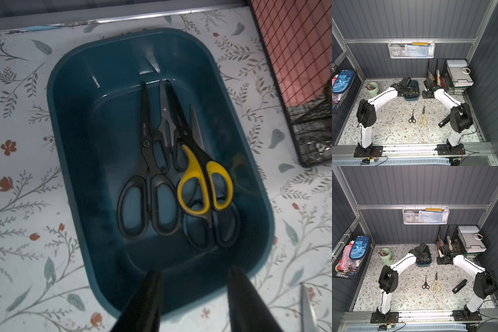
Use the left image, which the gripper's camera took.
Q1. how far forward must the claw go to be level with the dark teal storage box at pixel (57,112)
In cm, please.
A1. Roughly 11.5cm.

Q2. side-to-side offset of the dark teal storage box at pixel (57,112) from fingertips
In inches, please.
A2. Left 4.7in.

